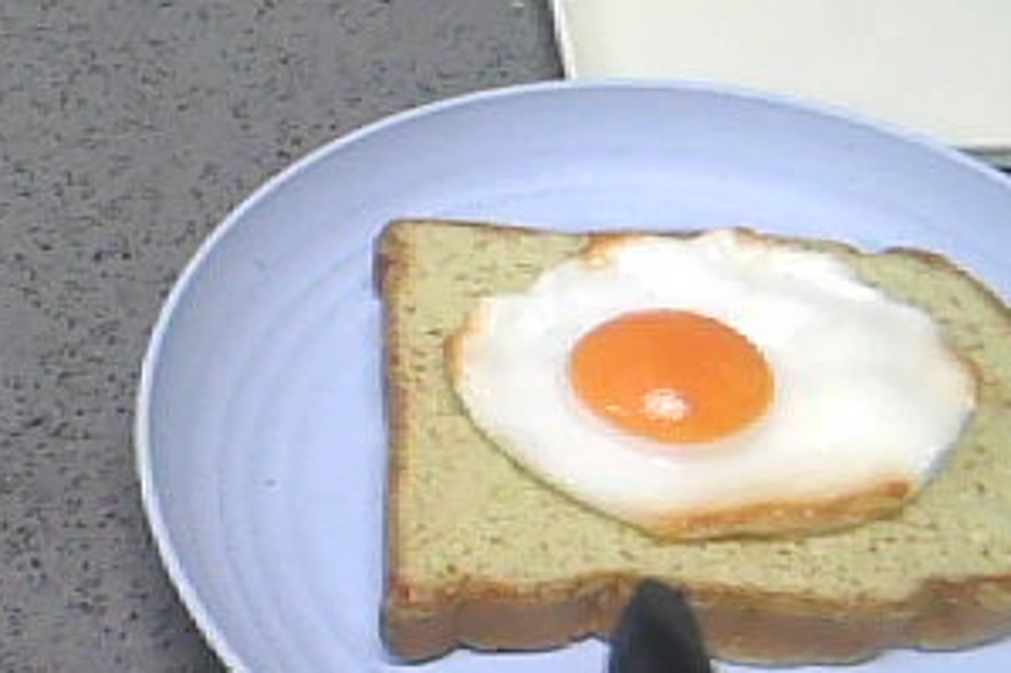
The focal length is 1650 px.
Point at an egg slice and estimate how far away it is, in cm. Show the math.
Pixel: (721, 380)
Edge pixels: (459, 392), (973, 372)
Span in pixels = √((973 - 459)² + (392 - 372)²) = 514 px
Actual span ≈ 10.7 cm
Distance = focal length · actual span / span in pixels = 1650 · 10.7 / 514 = 34.3 cm
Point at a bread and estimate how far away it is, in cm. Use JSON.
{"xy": [502, 563], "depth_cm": 32.6}
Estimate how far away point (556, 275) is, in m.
0.38
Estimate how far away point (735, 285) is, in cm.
36.6
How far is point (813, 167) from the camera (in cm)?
41.2
